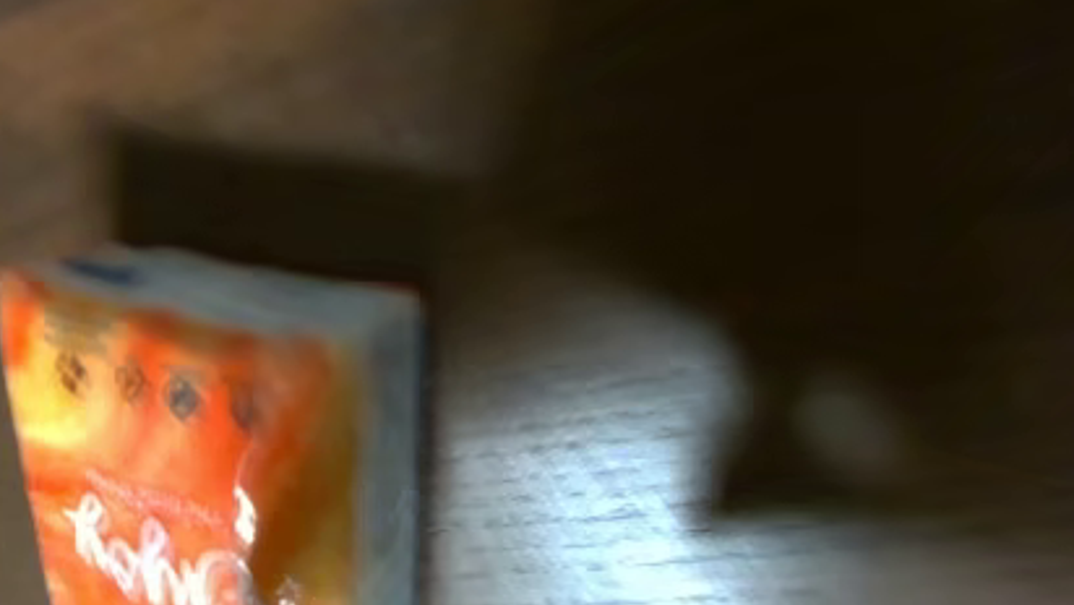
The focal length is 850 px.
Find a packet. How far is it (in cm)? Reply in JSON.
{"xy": [215, 379], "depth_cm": 9.6}
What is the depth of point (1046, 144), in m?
0.080
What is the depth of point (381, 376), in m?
0.104
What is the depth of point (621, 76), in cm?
9.2
